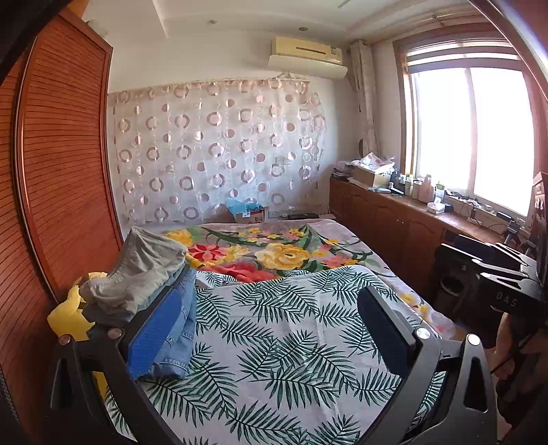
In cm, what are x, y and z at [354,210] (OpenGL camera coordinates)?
(86.3, 20.5, -201.8)

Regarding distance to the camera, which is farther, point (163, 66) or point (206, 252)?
point (163, 66)

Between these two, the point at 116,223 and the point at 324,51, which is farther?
the point at 324,51

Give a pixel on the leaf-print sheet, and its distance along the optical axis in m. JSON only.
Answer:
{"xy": [291, 346], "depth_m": 0.367}

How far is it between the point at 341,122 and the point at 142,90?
7.400 ft

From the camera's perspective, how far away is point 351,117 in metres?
2.167

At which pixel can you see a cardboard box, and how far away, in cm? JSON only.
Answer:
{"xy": [248, 214], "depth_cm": 208.3}

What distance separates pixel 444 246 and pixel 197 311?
4.802ft

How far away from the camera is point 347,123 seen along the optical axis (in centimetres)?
218.3

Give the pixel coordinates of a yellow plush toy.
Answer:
(69, 315)

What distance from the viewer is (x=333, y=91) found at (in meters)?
2.013

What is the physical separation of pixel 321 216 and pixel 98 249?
2136 millimetres

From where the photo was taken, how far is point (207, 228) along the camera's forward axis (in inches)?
58.03

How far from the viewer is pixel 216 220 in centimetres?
222.2

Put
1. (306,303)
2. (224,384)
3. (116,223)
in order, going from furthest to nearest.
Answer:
(116,223) → (306,303) → (224,384)

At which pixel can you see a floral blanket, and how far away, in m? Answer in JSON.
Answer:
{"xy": [281, 253], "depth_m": 1.215}

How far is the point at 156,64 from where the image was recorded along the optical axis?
1480mm

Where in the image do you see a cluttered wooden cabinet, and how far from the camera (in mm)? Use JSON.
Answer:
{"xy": [394, 226], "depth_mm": 1518}

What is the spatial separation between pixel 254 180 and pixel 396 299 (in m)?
1.931

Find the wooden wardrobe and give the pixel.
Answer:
(62, 171)

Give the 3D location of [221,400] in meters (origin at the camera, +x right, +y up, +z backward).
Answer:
(-0.078, -0.276, -0.253)

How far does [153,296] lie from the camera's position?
0.310 m

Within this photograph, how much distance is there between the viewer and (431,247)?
3.844ft
